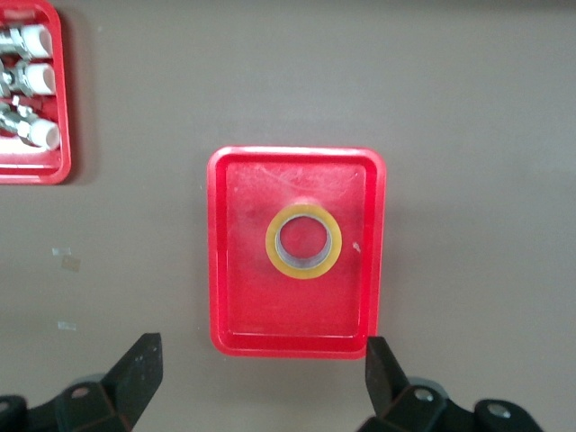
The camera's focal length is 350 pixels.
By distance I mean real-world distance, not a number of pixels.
Prompt: how far away is the spot at (409, 137) from the spot at (294, 372)
Response: 42.6 centimeters

Prompt: So which is further, the spot at (290, 42) or the spot at (294, 372)?
Response: the spot at (294, 372)

Prompt: Find the depth of the spot at (143, 328).
Response: 58.8 centimeters

Prompt: Could you estimate how far the spot at (101, 262) is from the camera?
Response: 57.4 centimeters

Prompt: i need the depth for the spot at (409, 137)
Response: 52.6 centimeters

